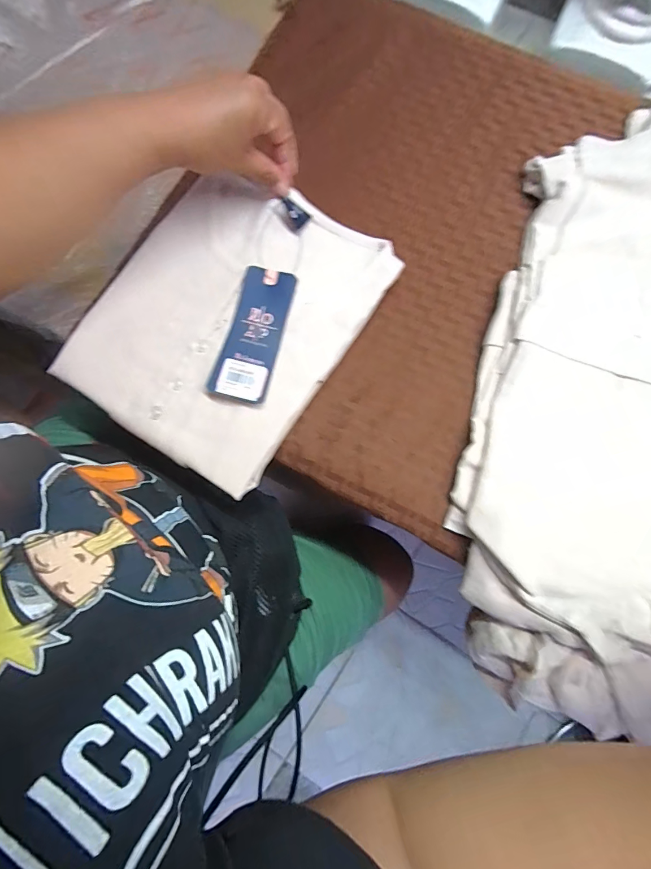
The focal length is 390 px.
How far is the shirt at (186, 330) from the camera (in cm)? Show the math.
Endpoints: (302, 195), (138, 439)
Real span: about 25.7 cm
Span in pixels = sqrt((302 - 138)^2 + (439 - 195)^2) = 294 px
Depth = focal length * real span / span in pixels = 390 * 25.7 / 294 = 34.1 cm
